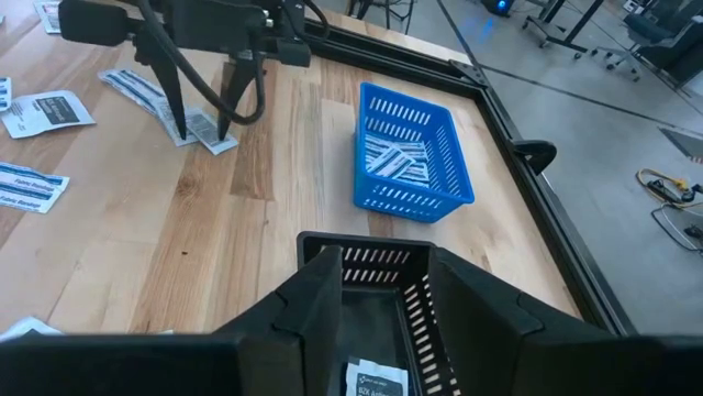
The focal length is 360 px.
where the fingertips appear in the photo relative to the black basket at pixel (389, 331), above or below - above
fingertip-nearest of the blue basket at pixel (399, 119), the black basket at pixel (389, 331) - the black basket
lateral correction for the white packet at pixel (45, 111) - left: 27.5 cm
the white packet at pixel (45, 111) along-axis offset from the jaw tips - 21.5 cm
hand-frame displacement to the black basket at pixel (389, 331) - right: 1.9 cm, down: 14.0 cm and forward: 13.0 cm
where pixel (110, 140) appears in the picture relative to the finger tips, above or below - above
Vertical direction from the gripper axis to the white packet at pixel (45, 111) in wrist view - up
